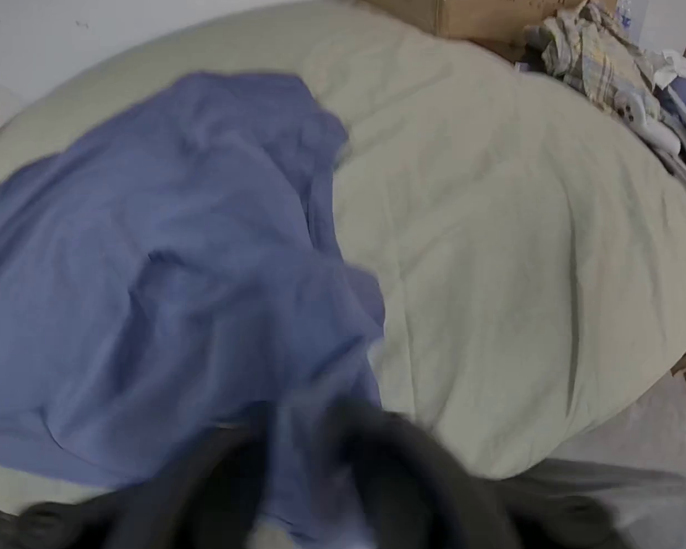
Could you figure out which of pixel (532, 139) and pixel (401, 24) is farther away? Pixel (401, 24)
farther from camera: pixel (237, 348) than pixel (404, 195)? Yes or no? No
If you measured from the camera, would pixel (105, 85) or pixel (513, 346) be closer? Pixel (513, 346)
Quick sanity check: pixel (381, 58) more than 200 mm out from the camera? Yes or no? Yes
In three-dimensional space, how far apart are pixel (404, 195) and pixel (105, 85)? About 720 mm
What's the straight distance from pixel (401, 24) over to pixel (381, 58)? About 263 mm
How far is it from pixel (513, 346) over to pixel (237, 348)? About 174 mm
